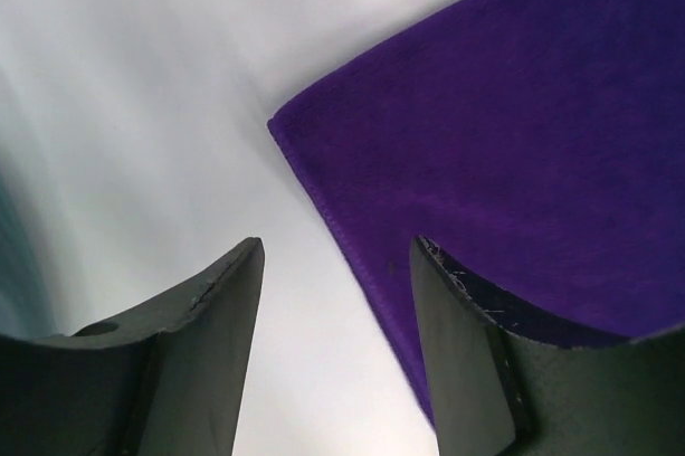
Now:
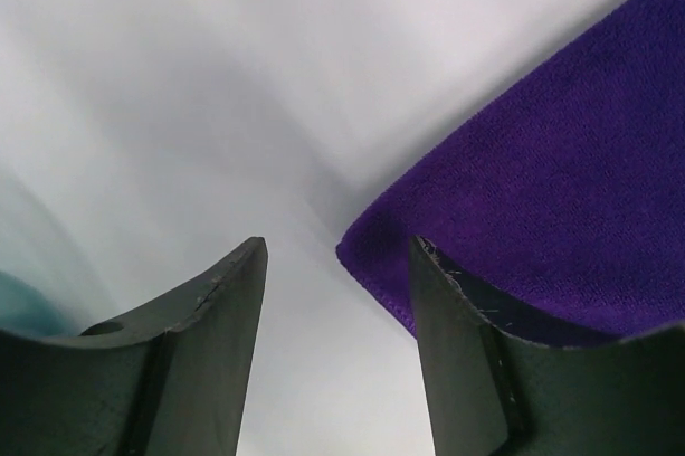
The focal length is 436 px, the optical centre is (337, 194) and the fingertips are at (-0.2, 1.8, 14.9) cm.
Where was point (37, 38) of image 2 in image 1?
out of view
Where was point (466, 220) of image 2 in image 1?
[382, 118]
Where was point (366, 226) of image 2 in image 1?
[295, 111]
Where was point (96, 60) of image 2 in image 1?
out of view
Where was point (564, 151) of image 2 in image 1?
[468, 74]
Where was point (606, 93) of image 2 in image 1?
[507, 33]
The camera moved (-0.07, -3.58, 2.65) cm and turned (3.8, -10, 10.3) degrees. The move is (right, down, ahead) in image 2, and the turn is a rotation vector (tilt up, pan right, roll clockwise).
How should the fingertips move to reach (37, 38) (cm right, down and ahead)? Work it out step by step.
Same point in image 1: out of view, so can't triangulate
Depth by eye ≈ 17.2 cm
Right of the camera ≈ -12.0 cm
Down from the camera ≈ -6.2 cm
Offset = (right, down, depth) - fingertips = (-12.0, -6.2, 17.2) - (-0.2, 1.8, 14.9) = (-11.8, -8.0, 2.3) cm
Between the fingers? no
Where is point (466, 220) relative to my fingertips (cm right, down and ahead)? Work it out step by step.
Same point in image 1: (382, 118)
Lens distortion: small
With the camera's turn undone = (382, 118) rotated by (-3.8, 10, -10.3) degrees = (448, 132)
Parallax in y = 132 - 220 = -88 px
Pixels from centre = 132 - 194 = -62 px
Depth = (focal length · move down - pixels from centre · move ahead) / parallax = (436 · (-3.58) - (-62) · 2.65) / (-88) = (-1560.88 - (-164.3)) / (-88) = -1396.58 / (-88) = 15.9 cm
Right of the camera = (x - centre x) · depth / focal length = (466 - 337) · 15.9 / 436 = 4.7 cm
Down from the camera = (y - centre y) · depth / focal length = (220 - 194) · 15.9 / 436 = 0.9 cm
Offset = (right, down, depth) - fingertips = (4.7, 0.9, 15.9) - (-0.2, 1.8, 14.9) = (4.9, -0.9, 1.0) cm
Between the fingers? maybe
